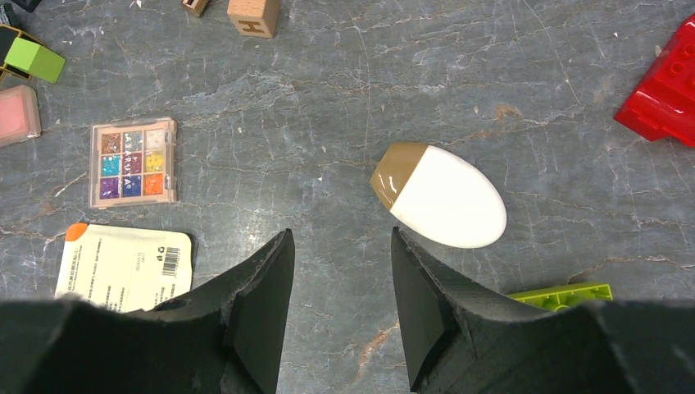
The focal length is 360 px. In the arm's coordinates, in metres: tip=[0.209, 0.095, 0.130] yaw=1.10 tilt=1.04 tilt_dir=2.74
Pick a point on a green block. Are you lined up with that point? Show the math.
Green block: at (29, 57)
Going straight down, the gripper lands at: (360, 243)
Error right in the picture ≈ -0.275 m
Error up in the picture ≈ 0.153 m
Picture right, in the arm's axes = (cos(yaw), sin(yaw)) = (cos(1.10), sin(1.10)) = (0.454, 0.891)
Picture up, in the arm's axes = (-sin(yaw), cos(yaw)) = (-0.891, 0.454)
Move = error right × picture right + error up × picture up = -0.275 × (0.454, 0.891) + 0.153 × (-0.891, 0.454) = (-0.261, -0.176) m
Target = tip + move = (0.209, 0.095) + (-0.261, -0.176) = (-0.052, -0.081) m
Distance to move = √((-0.261)² + (-0.176)²) = 0.315 m
Lined up (within 0.02 m)? 0.315 ≥ 0.02, so no
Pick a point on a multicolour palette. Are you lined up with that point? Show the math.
Multicolour palette: at (131, 170)
Going straight down, the gripper lands at: (360, 243)
Error right in the picture ≈ -0.189 m
Error up in the picture ≈ 0.059 m
Picture right, in the arm's axes = (cos(yaw), sin(yaw)) = (cos(1.10), sin(1.10)) = (0.454, 0.891)
Picture up, in the arm's axes = (-sin(yaw), cos(yaw)) = (-0.891, 0.454)
Move = error right × picture right + error up × picture up = -0.189 × (0.454, 0.891) + 0.059 × (-0.891, 0.454) = (-0.138, -0.142) m
Target = tip + move = (0.209, 0.095) + (-0.138, -0.142) = (0.071, -0.047) m
Distance to move = √((-0.138)² + (-0.142)²) = 0.198 m
Lined up (within 0.02 m)? 0.198 ≥ 0.02, so no
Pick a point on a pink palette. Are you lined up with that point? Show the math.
Pink palette: at (20, 122)
Going straight down, the gripper lands at: (360, 243)
Error right in the picture ≈ -0.291 m
Error up in the picture ≈ 0.101 m
Picture right, in the arm's axes = (cos(yaw), sin(yaw)) = (cos(1.10), sin(1.10)) = (0.454, 0.891)
Picture up, in the arm's axes = (-sin(yaw), cos(yaw)) = (-0.891, 0.454)
Move = error right × picture right + error up × picture up = -0.291 × (0.454, 0.891) + 0.101 × (-0.891, 0.454) = (-0.222, -0.213) m
Target = tip + move = (0.209, 0.095) + (-0.222, -0.213) = (-0.013, -0.118) m
Distance to move = √((-0.222)² + (-0.213)²) = 0.308 m
Lined up (within 0.02 m)? 0.308 ≥ 0.02, so no
